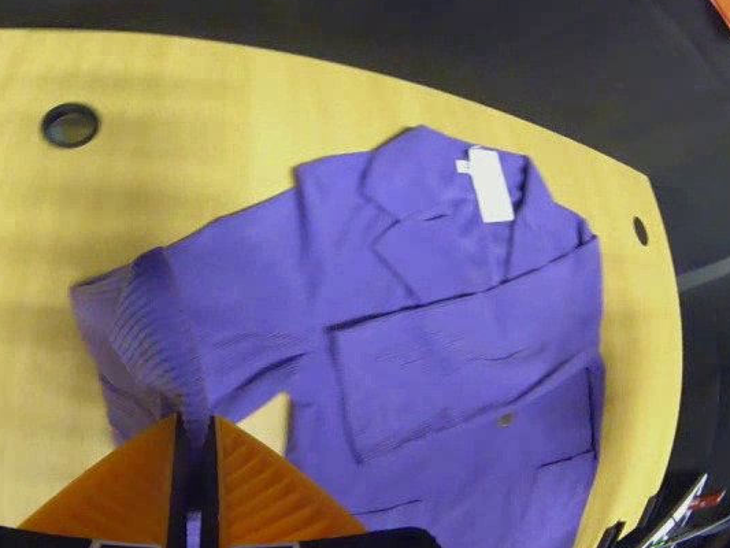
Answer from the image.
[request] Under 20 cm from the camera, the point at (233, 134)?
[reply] No.
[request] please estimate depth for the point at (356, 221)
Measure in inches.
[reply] ~16 in.
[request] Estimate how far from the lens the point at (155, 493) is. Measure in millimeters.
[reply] ~86 mm.
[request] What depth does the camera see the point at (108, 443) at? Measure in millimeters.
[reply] ~260 mm.
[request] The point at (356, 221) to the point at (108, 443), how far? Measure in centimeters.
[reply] ~31 cm.
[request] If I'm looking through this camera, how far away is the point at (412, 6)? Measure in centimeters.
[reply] ~36 cm.
